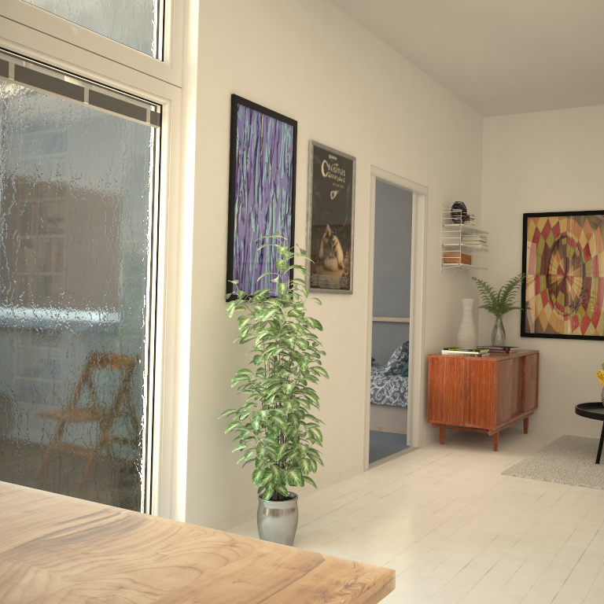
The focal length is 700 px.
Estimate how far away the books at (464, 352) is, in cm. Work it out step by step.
Edges: (441, 352), (488, 352)
Actual size ≈ 37.1 cm
Size in pixels = 488 − 441 = 47 px
Depth = focal length × actual size ÷ size in pixels = 700 × 37.1 ÷ 47 = 552.6 cm
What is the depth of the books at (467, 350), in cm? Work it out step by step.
Edges: (441, 350), (488, 350)
Actual size ≈ 37.1 cm
Size in pixels = 488 − 441 = 47 px
Depth = focal length × actual size ÷ size in pixels = 700 × 37.1 ÷ 47 = 552.6 cm
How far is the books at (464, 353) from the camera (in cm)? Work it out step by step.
Edges: (441, 353), (488, 353)
Actual size ≈ 37.3 cm
Size in pixels = 488 − 441 = 47 px
Depth = focal length × actual size ÷ size in pixels = 700 × 37.3 ÷ 47 = 555.5 cm
